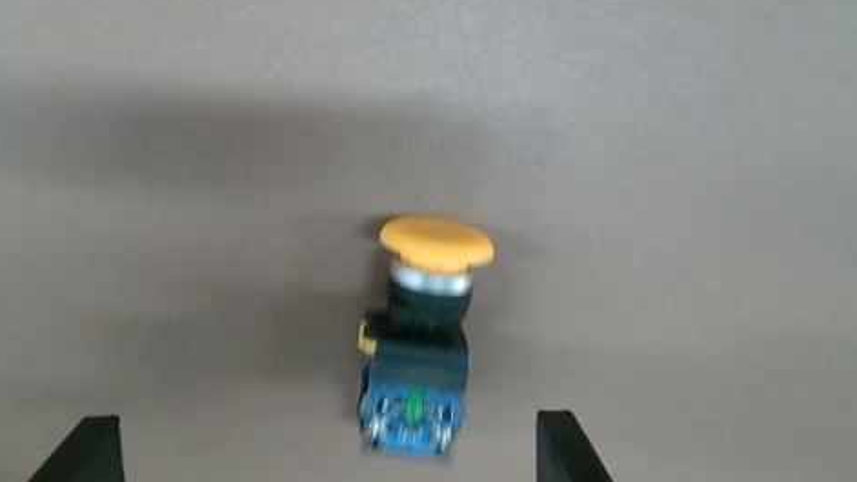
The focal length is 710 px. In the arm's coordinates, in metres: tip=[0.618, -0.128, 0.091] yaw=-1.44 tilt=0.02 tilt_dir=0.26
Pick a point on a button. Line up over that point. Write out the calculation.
Button: at (423, 339)
Where the gripper would land: (344, 306)
Error right in the picture ≈ 0.027 m
Error up in the picture ≈ -0.006 m
Picture right, in the arm's axes = (cos(yaw), sin(yaw)) = (cos(-1.44), sin(-1.44)) = (0.130, -0.991)
Picture up, in the arm's axes = (-sin(yaw), cos(yaw)) = (0.991, 0.130)
Move = error right × picture right + error up × picture up = 0.027 × (0.130, -0.991) + (-0.006) × (0.991, 0.130) = (-0.002, -0.028) m
Goal = tip + move = (0.618, -0.128) + (-0.002, -0.028) = (0.616, -0.156) m
Length of the move = √((-0.002)² + (-0.028)²) = 0.028 m
Lined up before moving (within 0.02 m)? 0.028 ≥ 0.02, so no
